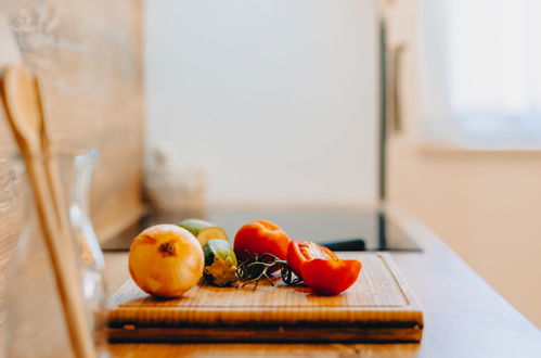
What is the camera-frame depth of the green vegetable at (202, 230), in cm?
83.2
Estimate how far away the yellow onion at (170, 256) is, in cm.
61.7
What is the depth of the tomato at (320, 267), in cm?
65.3
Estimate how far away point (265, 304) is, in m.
0.61
